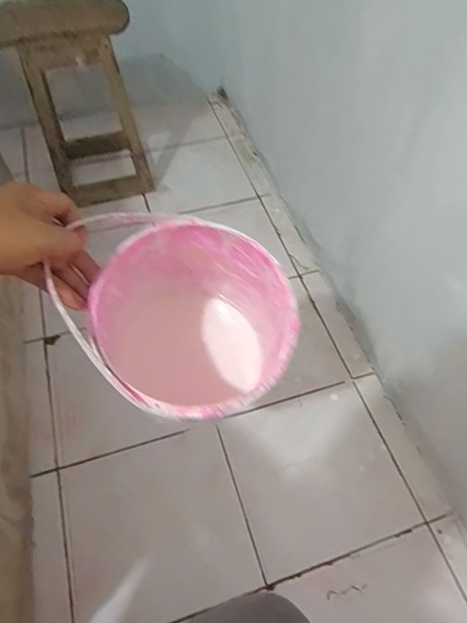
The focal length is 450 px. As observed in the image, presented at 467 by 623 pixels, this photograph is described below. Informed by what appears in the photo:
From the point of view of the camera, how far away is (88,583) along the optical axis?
2.317 ft

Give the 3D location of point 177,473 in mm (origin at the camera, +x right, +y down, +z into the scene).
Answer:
(-103, 298, 808)

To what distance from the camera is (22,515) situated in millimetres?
706

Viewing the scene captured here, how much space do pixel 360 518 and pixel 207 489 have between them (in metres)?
0.28

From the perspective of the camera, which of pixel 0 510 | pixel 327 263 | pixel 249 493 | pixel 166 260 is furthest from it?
pixel 327 263

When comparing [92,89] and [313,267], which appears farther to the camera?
[92,89]

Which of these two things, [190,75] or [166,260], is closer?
[166,260]

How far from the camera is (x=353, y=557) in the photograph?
71.6 centimetres

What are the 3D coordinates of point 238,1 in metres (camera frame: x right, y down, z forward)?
(0.020, -0.957, 1.443)

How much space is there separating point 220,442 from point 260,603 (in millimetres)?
346

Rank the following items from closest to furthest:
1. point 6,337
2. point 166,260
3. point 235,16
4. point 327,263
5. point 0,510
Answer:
point 166,260, point 0,510, point 6,337, point 327,263, point 235,16

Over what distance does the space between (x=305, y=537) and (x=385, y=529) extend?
13.9 cm

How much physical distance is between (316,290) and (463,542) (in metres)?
0.60

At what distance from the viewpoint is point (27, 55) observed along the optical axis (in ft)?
3.25

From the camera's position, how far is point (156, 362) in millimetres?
617

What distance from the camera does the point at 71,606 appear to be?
687mm

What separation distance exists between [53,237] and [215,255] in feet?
0.61

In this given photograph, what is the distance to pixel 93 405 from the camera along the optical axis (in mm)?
921

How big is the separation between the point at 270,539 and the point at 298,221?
769 millimetres

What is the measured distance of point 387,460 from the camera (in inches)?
32.00

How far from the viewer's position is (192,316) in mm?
591

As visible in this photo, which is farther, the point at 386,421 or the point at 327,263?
the point at 327,263

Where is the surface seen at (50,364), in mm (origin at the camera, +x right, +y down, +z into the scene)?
(-387, 113, 961)
